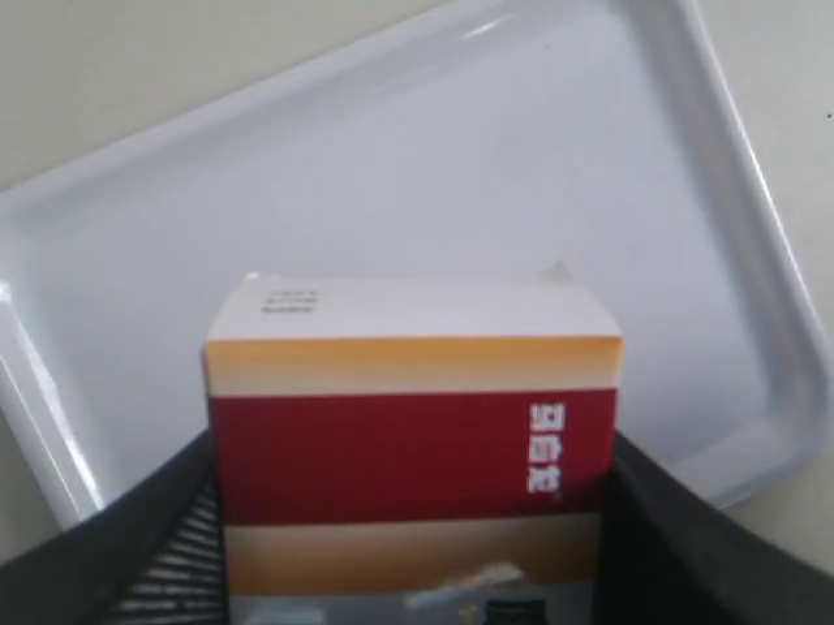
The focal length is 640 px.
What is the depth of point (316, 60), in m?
0.212
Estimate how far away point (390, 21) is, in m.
0.218
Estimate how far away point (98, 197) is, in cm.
21.0
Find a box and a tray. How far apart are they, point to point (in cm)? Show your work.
Box: at (412, 430), depth ≈ 9.0 cm
Tray: at (497, 139), depth ≈ 22.3 cm
Gap in the image plane ≈ 7.6 cm
Depth gap = 22.3 − 9.0 = 13.3 cm
Distance = √(gap in the image plane² + depth gap²) = √(7.6² + 13.3²) = 15.3 cm
